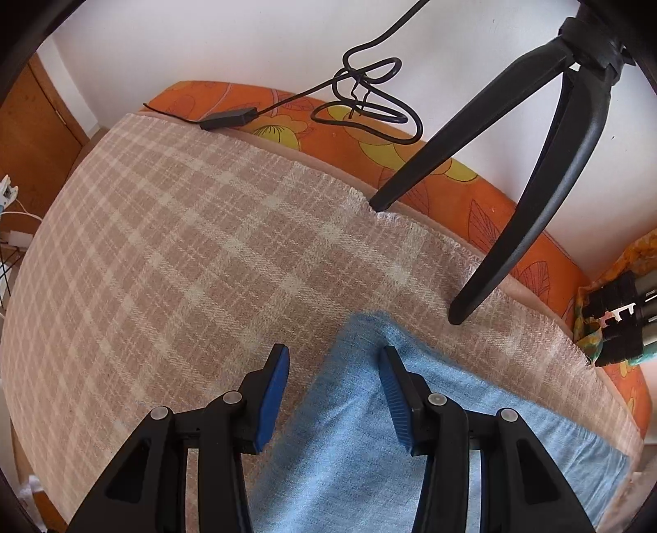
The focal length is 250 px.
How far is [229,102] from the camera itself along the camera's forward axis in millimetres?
225

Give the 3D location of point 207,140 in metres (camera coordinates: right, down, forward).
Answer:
(-0.118, -0.137, 0.194)

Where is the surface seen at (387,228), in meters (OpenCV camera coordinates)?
(0.037, -0.037, 0.164)

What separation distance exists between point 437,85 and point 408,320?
0.616ft

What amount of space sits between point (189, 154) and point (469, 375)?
0.285 metres

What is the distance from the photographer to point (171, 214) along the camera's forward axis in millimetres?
167

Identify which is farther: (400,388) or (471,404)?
(471,404)

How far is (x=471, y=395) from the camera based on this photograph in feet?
0.420

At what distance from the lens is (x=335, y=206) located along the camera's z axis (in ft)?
0.549

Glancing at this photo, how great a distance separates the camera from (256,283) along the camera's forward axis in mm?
151

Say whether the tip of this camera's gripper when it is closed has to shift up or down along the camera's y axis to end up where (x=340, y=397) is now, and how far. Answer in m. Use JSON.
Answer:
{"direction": "down", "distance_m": 0.024}

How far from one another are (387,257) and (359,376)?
75mm

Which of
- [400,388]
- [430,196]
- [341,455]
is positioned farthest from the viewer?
[430,196]

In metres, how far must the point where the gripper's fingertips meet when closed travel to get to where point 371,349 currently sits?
0.021

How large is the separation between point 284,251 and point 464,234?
136mm

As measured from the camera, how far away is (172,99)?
242mm

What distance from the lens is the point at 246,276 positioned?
152 mm

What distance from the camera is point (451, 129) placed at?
10.5 centimetres

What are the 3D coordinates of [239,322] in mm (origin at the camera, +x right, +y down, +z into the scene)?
(-55, 23, 146)

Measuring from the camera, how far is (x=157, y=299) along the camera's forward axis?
0.489 feet

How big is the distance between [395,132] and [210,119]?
0.598 feet

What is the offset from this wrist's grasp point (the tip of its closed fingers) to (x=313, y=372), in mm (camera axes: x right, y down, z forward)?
(-11, 14, 9)

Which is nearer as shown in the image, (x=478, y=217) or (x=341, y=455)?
(x=341, y=455)

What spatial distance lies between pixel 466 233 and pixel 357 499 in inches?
7.91

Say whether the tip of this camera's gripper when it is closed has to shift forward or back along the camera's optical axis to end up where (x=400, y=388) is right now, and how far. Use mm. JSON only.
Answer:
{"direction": "back", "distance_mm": 43}

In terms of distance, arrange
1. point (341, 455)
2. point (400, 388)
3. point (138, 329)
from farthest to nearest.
point (138, 329)
point (341, 455)
point (400, 388)

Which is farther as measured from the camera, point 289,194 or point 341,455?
point 289,194
